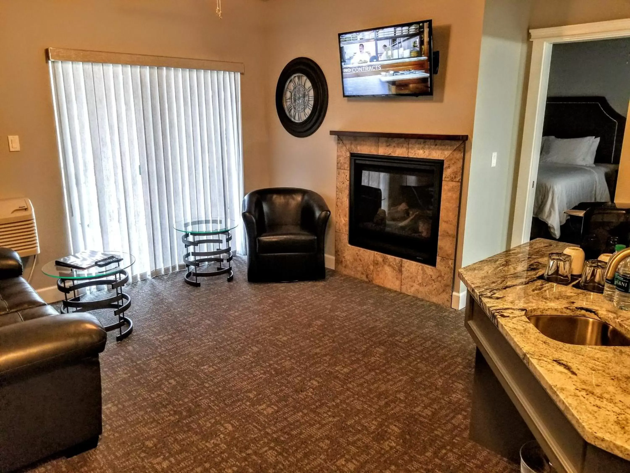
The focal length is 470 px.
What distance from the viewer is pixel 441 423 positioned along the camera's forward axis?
8.25ft

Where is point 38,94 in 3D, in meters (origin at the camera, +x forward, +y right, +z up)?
(3.83, -2.24, 1.15)

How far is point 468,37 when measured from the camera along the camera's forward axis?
3602mm

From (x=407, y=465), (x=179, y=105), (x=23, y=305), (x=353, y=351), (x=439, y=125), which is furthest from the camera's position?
(x=179, y=105)

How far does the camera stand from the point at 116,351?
329 cm

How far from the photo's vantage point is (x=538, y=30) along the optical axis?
393 centimetres

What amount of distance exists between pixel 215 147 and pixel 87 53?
1.50m

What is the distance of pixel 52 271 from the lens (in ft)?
11.1

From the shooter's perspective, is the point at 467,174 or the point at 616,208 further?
the point at 467,174

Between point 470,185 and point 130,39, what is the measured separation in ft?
10.7

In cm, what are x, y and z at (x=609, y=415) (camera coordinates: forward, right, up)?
(119, 74, -45)

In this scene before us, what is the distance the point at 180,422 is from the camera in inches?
99.4

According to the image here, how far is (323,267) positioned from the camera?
183 inches

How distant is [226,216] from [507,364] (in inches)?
158

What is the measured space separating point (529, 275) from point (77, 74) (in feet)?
12.6

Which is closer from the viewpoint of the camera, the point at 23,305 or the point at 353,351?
the point at 23,305

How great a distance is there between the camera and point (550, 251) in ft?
8.39

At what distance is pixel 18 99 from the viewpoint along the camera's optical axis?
12.3 ft

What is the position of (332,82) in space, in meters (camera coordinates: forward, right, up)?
(4.68, 0.18, 1.52)

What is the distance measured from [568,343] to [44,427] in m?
2.23

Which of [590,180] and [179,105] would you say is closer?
[179,105]

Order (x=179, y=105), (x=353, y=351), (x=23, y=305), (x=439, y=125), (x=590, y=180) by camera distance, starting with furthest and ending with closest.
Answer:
(x=590, y=180) → (x=179, y=105) → (x=439, y=125) → (x=353, y=351) → (x=23, y=305)

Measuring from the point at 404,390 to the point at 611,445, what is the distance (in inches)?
70.1
